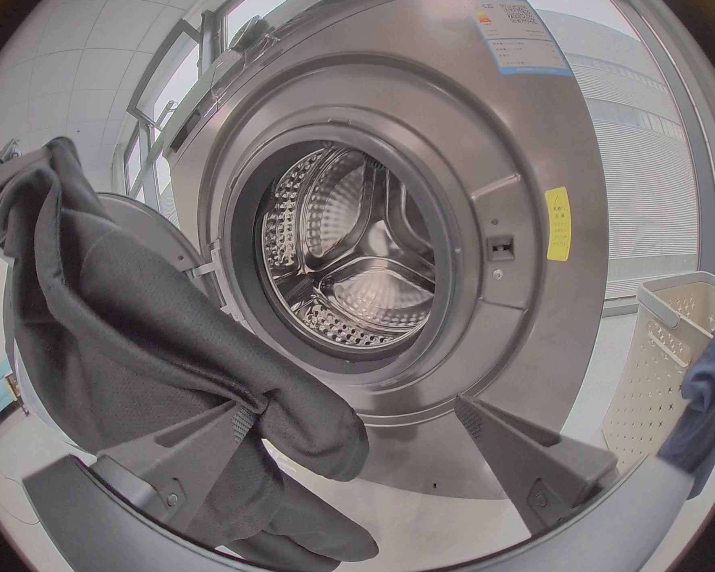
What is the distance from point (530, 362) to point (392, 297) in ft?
1.224

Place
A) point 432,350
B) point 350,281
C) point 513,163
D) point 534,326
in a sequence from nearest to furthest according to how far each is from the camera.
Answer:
point 513,163 < point 534,326 < point 432,350 < point 350,281

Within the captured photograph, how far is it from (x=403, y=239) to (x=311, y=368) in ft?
1.083

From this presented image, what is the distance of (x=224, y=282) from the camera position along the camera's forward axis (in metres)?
0.320

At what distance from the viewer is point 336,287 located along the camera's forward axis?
0.591 m

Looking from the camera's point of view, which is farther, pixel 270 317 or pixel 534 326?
pixel 270 317

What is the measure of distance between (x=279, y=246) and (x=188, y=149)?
31.5 centimetres

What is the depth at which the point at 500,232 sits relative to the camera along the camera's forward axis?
0.478 ft

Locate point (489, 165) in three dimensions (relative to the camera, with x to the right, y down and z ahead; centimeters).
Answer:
(10.2, -9.4, 13.3)

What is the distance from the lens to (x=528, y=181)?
121 millimetres

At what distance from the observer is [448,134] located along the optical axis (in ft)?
0.454

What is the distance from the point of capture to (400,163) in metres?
0.159

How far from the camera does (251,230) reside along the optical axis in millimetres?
311

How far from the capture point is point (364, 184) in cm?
46.9

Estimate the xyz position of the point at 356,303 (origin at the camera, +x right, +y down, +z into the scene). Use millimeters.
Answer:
(-4, 48, 564)

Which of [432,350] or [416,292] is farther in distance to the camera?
[416,292]

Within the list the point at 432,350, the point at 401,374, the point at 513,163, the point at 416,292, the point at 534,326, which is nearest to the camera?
the point at 513,163

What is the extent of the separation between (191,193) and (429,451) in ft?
1.839

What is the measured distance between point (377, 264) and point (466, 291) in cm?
34.9

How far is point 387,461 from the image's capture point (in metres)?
0.289

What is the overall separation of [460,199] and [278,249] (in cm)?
47.8

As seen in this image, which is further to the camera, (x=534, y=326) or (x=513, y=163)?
(x=534, y=326)

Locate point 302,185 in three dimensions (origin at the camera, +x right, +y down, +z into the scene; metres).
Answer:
(-0.144, -0.265, 0.508)
